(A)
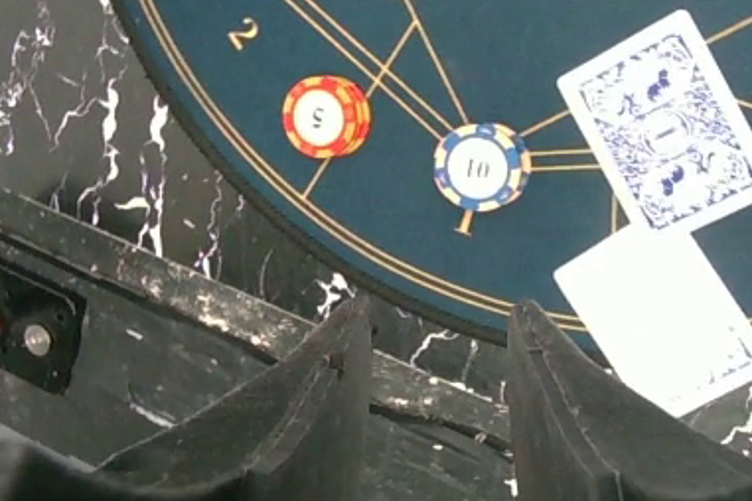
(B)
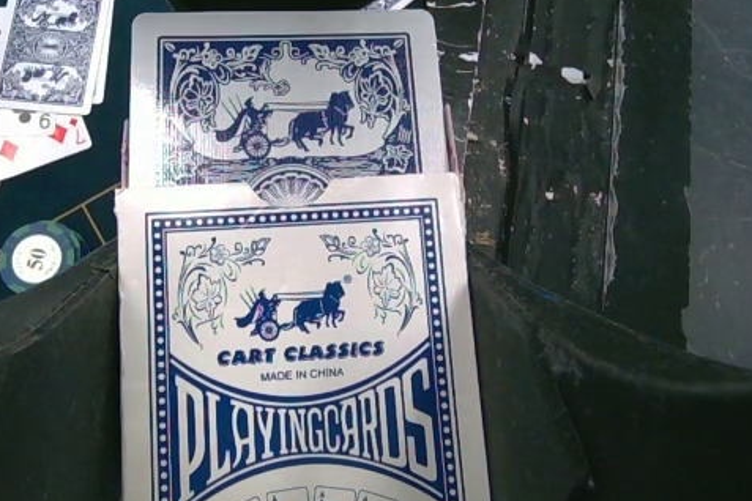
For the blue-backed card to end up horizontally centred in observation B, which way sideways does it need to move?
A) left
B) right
B

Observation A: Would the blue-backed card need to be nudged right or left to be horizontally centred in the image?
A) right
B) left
B

